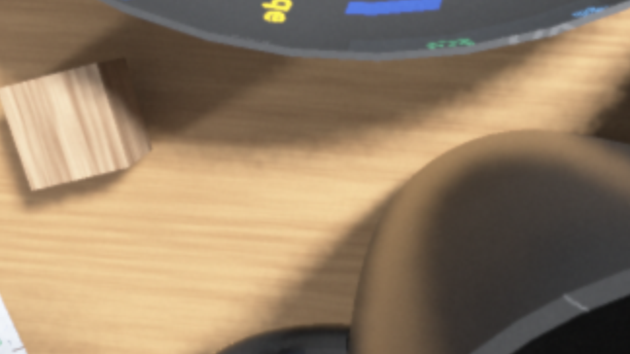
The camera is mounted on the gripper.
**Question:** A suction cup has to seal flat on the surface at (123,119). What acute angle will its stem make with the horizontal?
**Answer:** 1°

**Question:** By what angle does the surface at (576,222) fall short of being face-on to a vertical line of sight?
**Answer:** 90°

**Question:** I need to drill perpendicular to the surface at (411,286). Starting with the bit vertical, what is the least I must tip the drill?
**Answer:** 89°

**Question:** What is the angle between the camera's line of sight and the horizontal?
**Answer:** 78°

